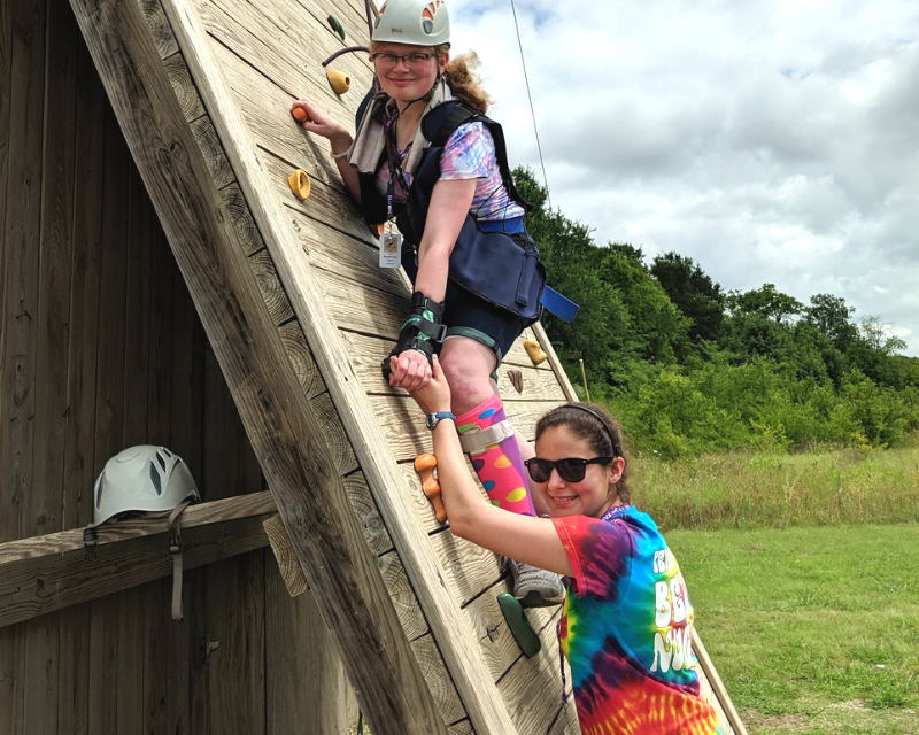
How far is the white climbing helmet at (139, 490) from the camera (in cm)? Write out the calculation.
Opposite edges: (93, 504), (196, 483)
True size: about 36.3 cm
Apparent size = sqrt((196 - 93)^2 + (504 - 483)^2) = 105 px
Focal length: about 830 px
Depth = focal length * true size / apparent size = 830 * 36.3 / 105 = 286.9 cm
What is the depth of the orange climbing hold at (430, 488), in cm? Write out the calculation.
Opposite edges: (426, 452), (439, 524)
True size: about 19.3 cm
Apparent size = sqrt((439 - 426)^2 + (524 - 452)^2) = 73 px
Depth = focal length * true size / apparent size = 830 * 19.3 / 73 = 219.4 cm
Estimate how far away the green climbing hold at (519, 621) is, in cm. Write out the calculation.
Opposite edges: (501, 592), (535, 655)
True size: about 20.6 cm
Apparent size = sqrt((535 - 501)^2 + (655 - 592)^2) = 72 px
Depth = focal length * true size / apparent size = 830 * 20.6 / 72 = 237.5 cm
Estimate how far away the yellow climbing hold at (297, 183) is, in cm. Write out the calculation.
Opposite edges: (299, 168), (299, 200)
True size: about 10.5 cm
Apparent size = 200 - 168 = 32 px
Depth = focal length * true size / apparent size = 830 * 10.5 / 32 = 272.3 cm
